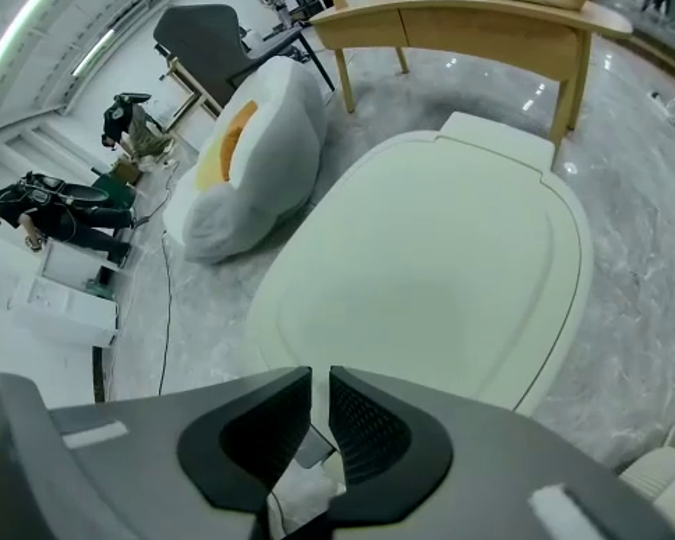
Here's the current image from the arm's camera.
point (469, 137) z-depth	153 millimetres
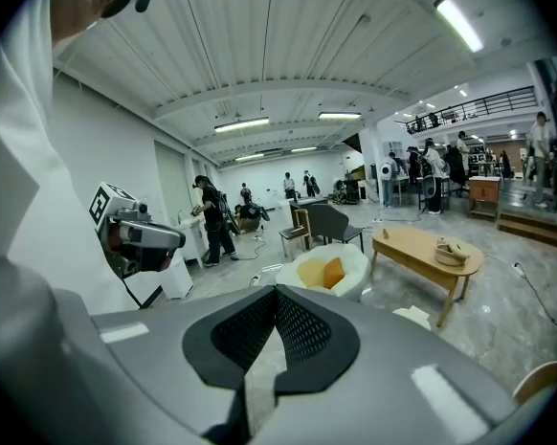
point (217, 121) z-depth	2754 millimetres
